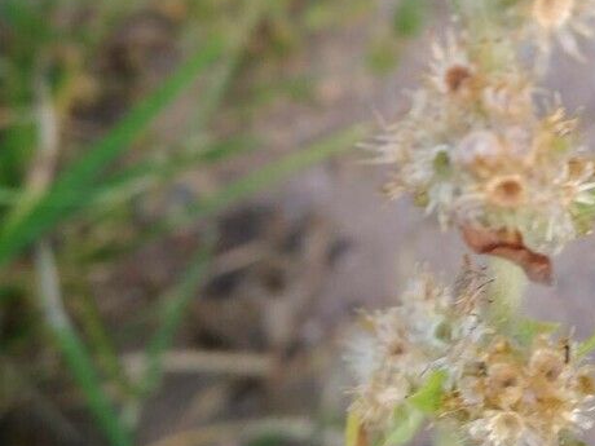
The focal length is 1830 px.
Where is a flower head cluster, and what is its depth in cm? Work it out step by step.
Location: (475, 379)
Edges: (364, 325), (581, 431)
Size in the image = √((581 − 364)² + (431 − 325)²) = 242 px
Physical size ≈ 1.3 cm
Depth = focal length × physical size ÷ size in the image = 1830 × 1.3 ÷ 242 = 9.8 cm
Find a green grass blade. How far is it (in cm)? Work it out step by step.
Location: (256, 181)
Edges: (135, 243), (365, 129)
Size in the image = √((365 − 135)² + (243 − 129)²) = 257 px
Physical size ≈ 2.3 cm
Depth = focal length × physical size ÷ size in the image = 1830 × 2.3 ÷ 257 = 16.4 cm
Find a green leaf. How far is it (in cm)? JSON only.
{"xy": [92, 383], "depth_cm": 14.4}
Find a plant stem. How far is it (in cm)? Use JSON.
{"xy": [506, 292], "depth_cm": 10.1}
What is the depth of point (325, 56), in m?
0.183
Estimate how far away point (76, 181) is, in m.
0.150
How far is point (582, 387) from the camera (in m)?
0.099
